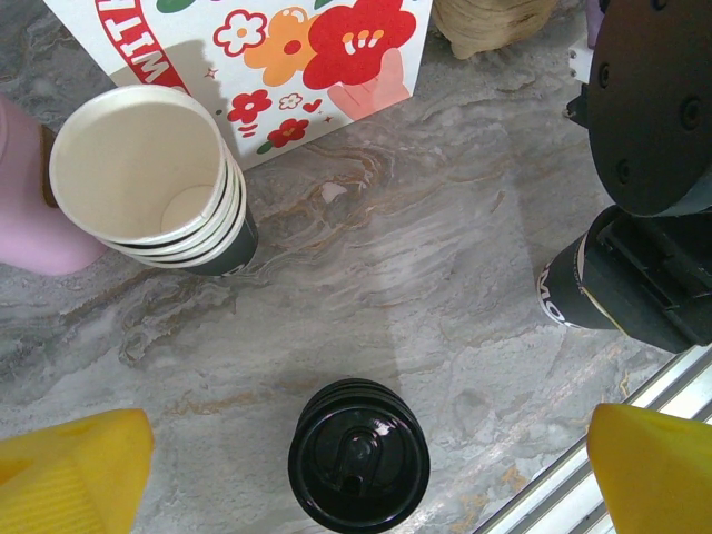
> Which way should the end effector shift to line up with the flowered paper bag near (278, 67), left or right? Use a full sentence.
To reach the flowered paper bag near (278, 67), the hand has to go left.
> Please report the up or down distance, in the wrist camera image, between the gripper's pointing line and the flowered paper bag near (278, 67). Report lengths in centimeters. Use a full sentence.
According to the wrist camera, the flowered paper bag near (278, 67) sits relative to the claw's center line at 7 centimetres up.
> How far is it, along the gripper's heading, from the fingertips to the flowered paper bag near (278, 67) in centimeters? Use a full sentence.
The fingertips would draw level with the flowered paper bag near (278, 67) after a forward move of 26 centimetres.
